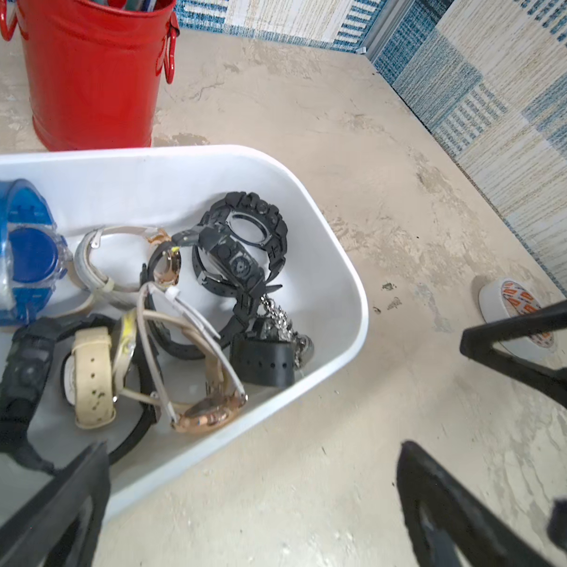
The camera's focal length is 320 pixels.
- the blue watch left/right of gripper: left
- Image-frame vertical shift to point the gripper at the blue watch: up
- forward fingertip travel left to the blue watch: 5.2 cm
